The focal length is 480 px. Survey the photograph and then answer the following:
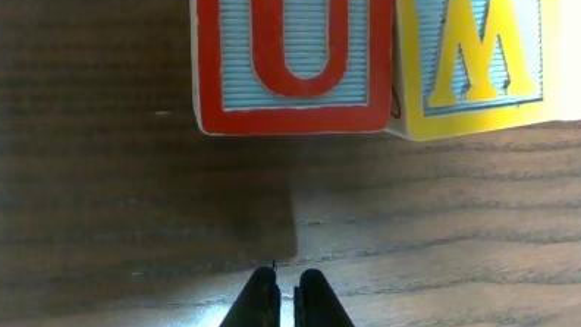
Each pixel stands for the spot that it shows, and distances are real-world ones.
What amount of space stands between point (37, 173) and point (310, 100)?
5.9 centimetres

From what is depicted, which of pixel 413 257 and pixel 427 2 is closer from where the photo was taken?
pixel 427 2

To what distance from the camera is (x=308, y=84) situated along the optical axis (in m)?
0.07

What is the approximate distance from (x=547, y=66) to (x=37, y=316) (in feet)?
0.36

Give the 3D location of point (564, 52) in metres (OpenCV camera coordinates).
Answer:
(0.048, -0.020, 0.083)

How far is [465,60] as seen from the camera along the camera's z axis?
7.9 centimetres

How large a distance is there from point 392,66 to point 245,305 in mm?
46

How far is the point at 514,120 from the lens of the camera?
0.08 metres

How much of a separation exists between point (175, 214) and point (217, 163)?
14 mm

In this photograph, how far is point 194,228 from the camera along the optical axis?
0.10 metres

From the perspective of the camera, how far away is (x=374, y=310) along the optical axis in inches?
4.72

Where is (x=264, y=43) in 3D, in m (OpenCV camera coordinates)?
(-0.004, -0.018, 0.071)

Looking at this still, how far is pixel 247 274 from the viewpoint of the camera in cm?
11.0

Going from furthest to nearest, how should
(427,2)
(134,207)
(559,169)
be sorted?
(559,169) > (134,207) > (427,2)

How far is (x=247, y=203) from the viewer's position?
106 mm

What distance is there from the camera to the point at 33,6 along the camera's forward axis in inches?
3.48

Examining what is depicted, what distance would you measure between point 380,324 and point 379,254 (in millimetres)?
18

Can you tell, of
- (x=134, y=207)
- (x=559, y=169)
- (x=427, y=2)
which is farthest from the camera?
(x=559, y=169)

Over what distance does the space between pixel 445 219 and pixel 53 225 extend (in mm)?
89

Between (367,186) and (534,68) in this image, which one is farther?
(367,186)

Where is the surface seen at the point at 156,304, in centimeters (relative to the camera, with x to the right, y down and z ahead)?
(-2.9, 3.1, 10.7)

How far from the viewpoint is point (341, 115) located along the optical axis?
75 mm
